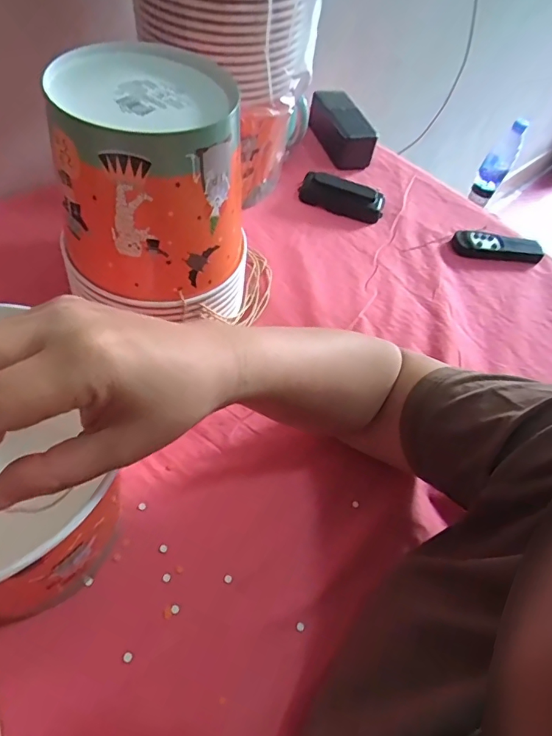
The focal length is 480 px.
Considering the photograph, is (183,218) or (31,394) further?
(183,218)

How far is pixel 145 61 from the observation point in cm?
36.3

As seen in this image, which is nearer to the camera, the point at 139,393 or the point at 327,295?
the point at 139,393

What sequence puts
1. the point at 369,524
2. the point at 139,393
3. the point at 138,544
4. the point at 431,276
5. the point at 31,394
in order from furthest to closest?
the point at 431,276, the point at 369,524, the point at 138,544, the point at 139,393, the point at 31,394

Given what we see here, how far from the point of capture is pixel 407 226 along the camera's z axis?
2.043 ft

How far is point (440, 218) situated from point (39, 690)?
2.096 ft

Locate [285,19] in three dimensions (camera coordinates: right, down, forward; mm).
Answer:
(8, -304, 417)

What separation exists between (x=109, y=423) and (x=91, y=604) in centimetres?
18.9

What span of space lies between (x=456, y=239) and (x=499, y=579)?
1.558 ft

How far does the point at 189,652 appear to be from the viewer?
1.019 ft

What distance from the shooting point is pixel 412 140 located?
142.9 centimetres

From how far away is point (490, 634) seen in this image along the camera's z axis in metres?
0.234

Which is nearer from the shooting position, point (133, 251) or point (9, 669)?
point (9, 669)

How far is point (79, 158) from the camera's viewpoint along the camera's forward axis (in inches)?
12.26

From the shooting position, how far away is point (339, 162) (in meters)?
0.707

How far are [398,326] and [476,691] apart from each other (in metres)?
0.339

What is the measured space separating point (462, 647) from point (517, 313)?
1.389ft

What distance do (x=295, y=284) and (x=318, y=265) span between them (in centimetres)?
4.7

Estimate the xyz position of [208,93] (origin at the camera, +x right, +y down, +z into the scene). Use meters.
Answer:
(-0.049, -0.201, 0.349)

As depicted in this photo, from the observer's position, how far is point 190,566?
0.338m

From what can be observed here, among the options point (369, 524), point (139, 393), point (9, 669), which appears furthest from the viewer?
point (369, 524)

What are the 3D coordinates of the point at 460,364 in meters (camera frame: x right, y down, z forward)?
(0.186, -0.004, 0.482)

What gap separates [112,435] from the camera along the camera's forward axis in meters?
0.191
